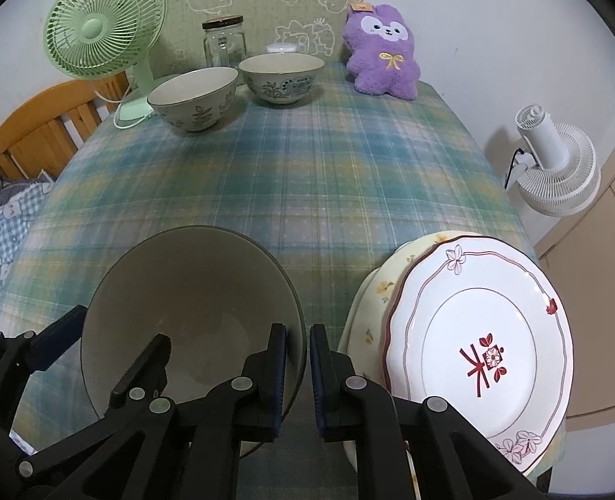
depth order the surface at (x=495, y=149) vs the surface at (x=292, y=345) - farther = The surface at (x=495, y=149).
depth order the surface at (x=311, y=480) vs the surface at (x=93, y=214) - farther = The surface at (x=93, y=214).
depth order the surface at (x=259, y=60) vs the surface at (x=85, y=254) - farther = The surface at (x=259, y=60).
